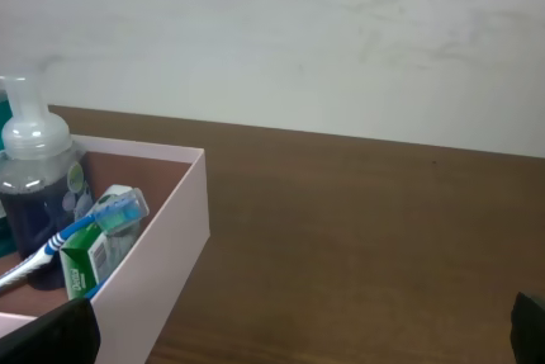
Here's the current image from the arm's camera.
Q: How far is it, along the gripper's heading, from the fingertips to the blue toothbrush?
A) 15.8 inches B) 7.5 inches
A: B)
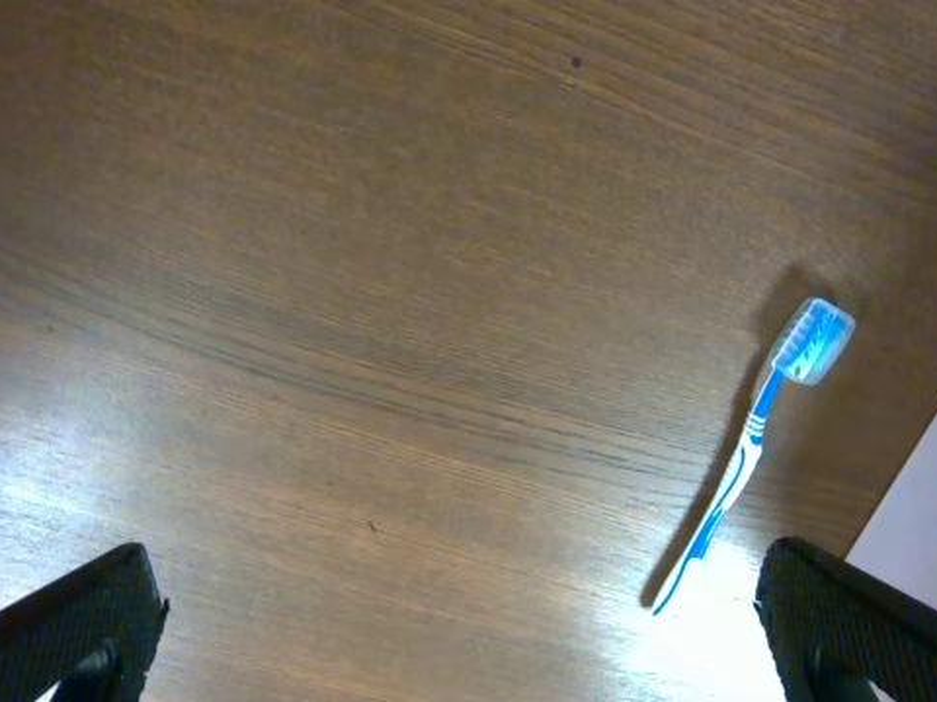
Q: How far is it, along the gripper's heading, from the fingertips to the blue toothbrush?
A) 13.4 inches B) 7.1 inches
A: B)
